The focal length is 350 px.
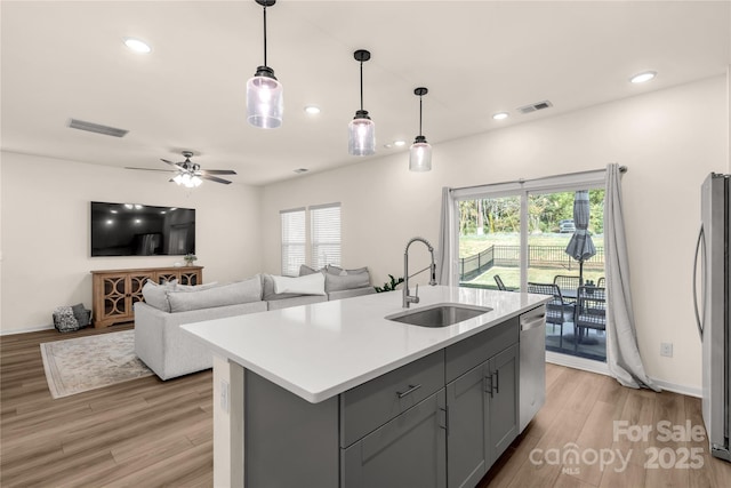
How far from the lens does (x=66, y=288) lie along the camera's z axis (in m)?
5.54

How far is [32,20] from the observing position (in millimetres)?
2129

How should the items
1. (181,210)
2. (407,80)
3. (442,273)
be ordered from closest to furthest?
(407,80) < (442,273) < (181,210)

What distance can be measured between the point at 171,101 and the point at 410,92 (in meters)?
2.27

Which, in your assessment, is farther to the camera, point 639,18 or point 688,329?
point 688,329

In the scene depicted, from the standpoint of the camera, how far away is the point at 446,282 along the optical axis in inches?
176

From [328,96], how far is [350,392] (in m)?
2.83

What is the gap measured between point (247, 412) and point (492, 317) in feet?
4.24

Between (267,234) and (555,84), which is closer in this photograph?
(555,84)

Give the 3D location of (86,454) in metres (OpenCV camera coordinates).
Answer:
(-1.74, 1.31, 2.17)

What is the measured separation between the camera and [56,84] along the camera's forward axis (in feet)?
9.65

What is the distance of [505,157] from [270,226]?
5.36 metres

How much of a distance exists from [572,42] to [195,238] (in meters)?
6.80

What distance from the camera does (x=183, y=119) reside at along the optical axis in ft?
12.5

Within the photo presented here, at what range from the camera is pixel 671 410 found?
8.85 ft

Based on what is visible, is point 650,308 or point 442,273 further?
point 442,273

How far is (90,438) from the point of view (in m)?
2.34

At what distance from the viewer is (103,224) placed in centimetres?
584

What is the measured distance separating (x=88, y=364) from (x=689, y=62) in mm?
6179

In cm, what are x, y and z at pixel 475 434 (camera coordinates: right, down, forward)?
(55, 95, 174)

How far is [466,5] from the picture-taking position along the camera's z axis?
2018 millimetres

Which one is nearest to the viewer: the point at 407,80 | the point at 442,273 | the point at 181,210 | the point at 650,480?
the point at 650,480

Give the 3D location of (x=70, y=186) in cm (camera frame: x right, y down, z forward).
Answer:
(-475, -92, 558)
